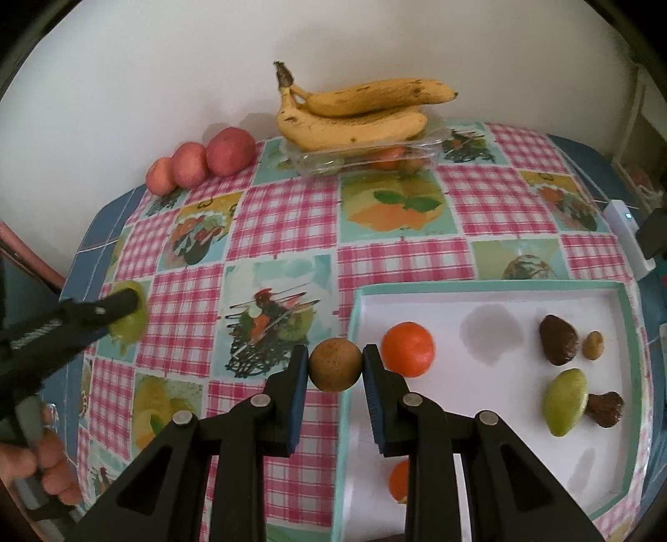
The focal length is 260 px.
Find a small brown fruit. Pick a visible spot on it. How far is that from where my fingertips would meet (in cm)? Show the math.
Where the fingertips would meet: pixel (334, 357), depth ≈ 12.9 cm
Small brown fruit: pixel (334, 364), depth ≈ 10.3 cm
Ahead = object depth − fingertip depth = 10.3 − 12.9 = -2.6 cm
Right of the fingertips ≈ 0.0 cm
Down from the fingertips ≈ -0.4 cm
Distance = √(ahead² + right² + down²) = √((-2.6)² + 0.0² + (-0.4)²) = 2.6 cm
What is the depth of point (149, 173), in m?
0.34
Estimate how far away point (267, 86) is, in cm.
29.6
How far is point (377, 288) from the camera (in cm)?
18.7
